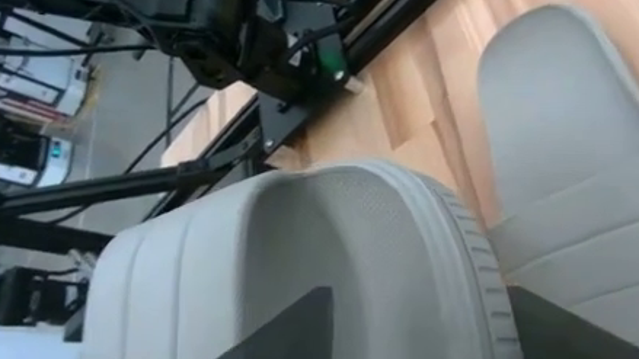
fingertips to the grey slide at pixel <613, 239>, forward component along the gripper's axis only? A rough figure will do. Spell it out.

Eighty-three millimetres.

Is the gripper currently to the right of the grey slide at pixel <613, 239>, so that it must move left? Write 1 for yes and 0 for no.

0

